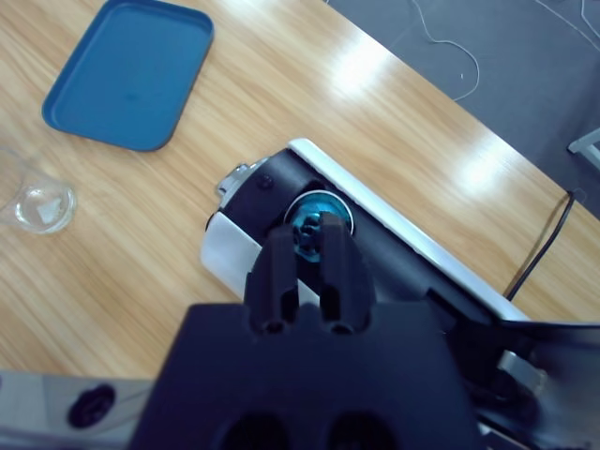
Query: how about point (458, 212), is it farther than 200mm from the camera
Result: yes
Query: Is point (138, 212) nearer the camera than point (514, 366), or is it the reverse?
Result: That would be point (514, 366).
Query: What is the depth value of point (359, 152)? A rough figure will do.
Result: 396mm from the camera.
